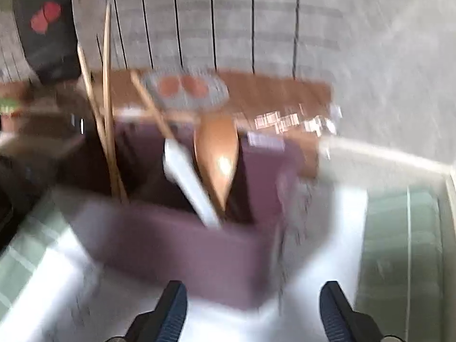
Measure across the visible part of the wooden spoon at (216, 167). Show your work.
Actual size ≈ 6.5 cm
Opposite edges: (216, 114), (216, 208)
Apparent size = 208 - 114 = 94 px
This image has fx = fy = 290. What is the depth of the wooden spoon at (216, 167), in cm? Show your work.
Depth = focal length · actual size / apparent size = 290 · 6.5 / 94 = 20.1 cm
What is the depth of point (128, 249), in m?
0.20
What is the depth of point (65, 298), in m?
0.22
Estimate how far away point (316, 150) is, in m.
0.30
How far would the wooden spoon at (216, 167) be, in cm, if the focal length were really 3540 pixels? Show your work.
Depth = focal length · actual size / apparent size = 3540 · 6.5 / 94 = 244.8 cm
